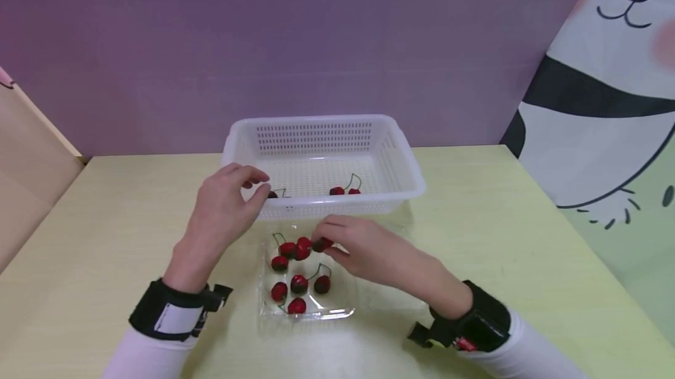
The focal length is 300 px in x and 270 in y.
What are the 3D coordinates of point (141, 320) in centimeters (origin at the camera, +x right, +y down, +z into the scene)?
(-20.1, 14.8, 29.6)

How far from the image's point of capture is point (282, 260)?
46.9 cm

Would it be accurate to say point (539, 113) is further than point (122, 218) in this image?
Yes

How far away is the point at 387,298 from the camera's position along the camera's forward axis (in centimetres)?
42.9

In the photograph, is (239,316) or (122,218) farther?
(122,218)

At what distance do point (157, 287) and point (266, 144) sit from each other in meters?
0.410

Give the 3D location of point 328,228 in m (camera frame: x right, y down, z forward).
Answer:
(-0.011, 0.053, 0.362)

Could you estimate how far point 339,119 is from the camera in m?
0.642

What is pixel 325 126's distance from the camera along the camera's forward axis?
643 mm

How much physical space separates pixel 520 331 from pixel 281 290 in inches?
11.91

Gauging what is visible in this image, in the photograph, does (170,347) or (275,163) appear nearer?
(170,347)

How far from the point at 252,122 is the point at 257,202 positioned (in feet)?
0.981

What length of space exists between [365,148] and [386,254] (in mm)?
402

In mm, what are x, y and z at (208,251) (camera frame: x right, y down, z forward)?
(-144, 77, 324)

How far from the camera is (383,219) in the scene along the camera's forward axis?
559 mm

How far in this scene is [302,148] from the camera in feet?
2.195

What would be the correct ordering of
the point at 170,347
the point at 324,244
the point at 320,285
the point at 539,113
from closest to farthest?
1. the point at 170,347
2. the point at 324,244
3. the point at 320,285
4. the point at 539,113

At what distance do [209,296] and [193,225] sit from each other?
0.307 feet

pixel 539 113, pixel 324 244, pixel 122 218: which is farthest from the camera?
pixel 539 113

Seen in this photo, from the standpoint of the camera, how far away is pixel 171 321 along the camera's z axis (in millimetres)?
297

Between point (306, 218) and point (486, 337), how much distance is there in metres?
0.326

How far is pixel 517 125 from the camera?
70.9 cm

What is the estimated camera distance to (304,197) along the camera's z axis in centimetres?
58.4
